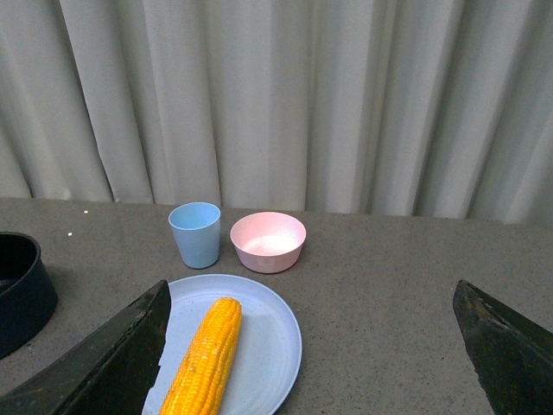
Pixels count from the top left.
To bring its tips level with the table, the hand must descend 281 mm.
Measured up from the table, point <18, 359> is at 0 mm.
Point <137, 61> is 277 mm above the table.
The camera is 352 mm above the table.
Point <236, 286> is 21 mm above the table.
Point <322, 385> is 0 mm above the table.
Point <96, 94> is 231 mm above the table.
